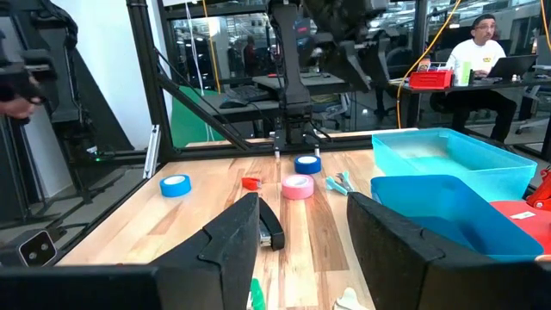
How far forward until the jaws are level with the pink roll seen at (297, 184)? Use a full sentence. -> In the gripper's forward direction, the gap from the tips to the pink roll seen at (297, 184) measures 40 cm.
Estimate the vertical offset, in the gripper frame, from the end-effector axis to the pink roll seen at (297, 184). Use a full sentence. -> For the arm to point straight at the pink roll seen at (297, 184), its up/down shift in gripper coordinates is 19 cm down.
